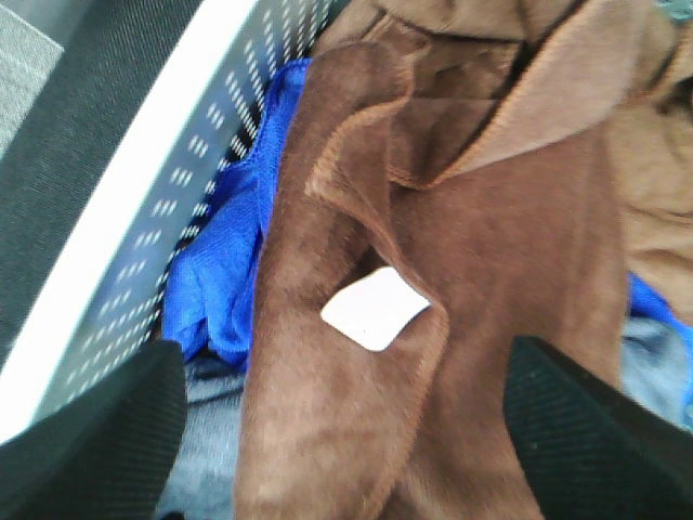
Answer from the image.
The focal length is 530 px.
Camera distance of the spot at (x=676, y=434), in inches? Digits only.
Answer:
3.1
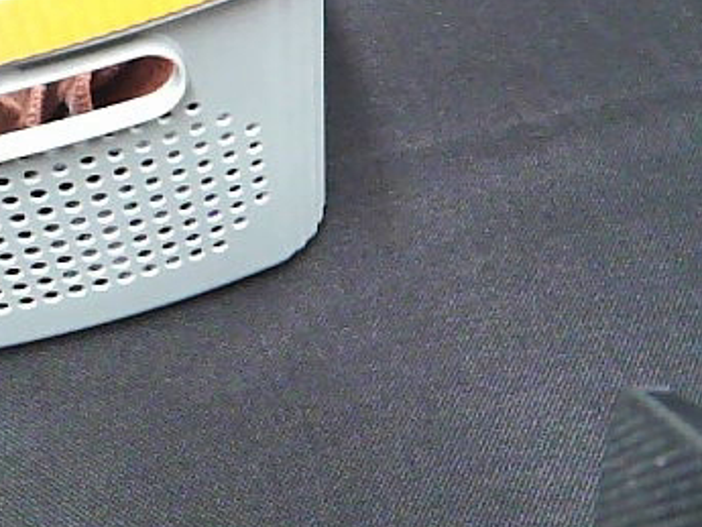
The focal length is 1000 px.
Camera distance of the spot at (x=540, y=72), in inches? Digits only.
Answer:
20.5
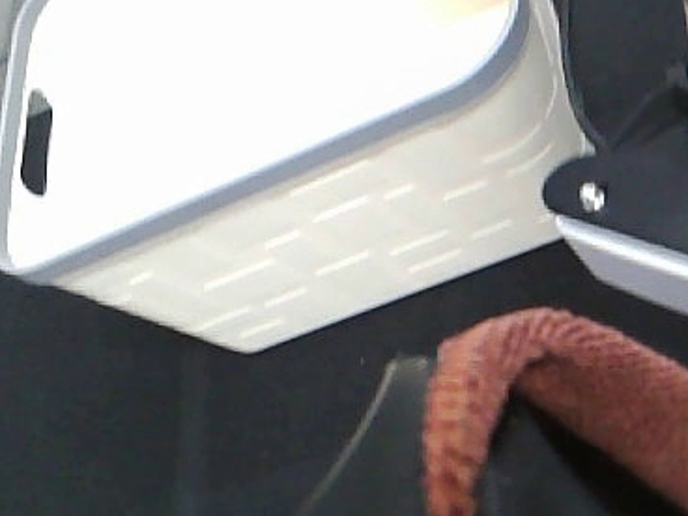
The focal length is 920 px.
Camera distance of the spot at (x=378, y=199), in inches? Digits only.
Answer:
21.1
